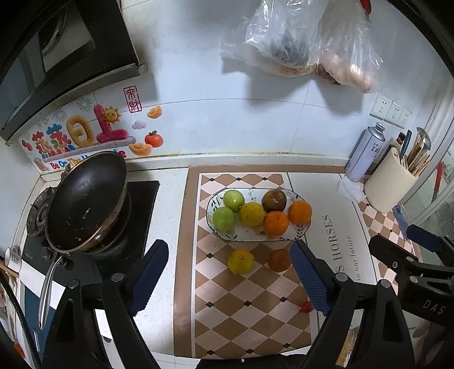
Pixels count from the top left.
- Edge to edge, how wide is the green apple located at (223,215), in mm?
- 52 millimetres.
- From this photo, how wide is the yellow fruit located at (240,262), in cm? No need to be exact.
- 6 centimetres.
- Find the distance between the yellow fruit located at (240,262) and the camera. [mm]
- 336 millimetres.
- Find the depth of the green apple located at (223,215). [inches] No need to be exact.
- 16 inches.
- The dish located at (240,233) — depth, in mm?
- 423 millimetres.
